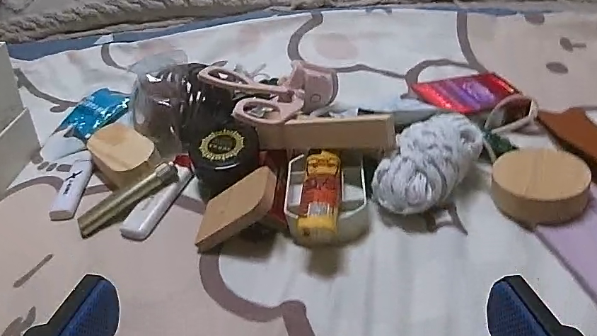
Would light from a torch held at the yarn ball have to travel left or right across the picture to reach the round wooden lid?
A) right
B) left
A) right
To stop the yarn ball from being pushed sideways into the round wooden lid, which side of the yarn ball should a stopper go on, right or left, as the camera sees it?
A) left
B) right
B) right
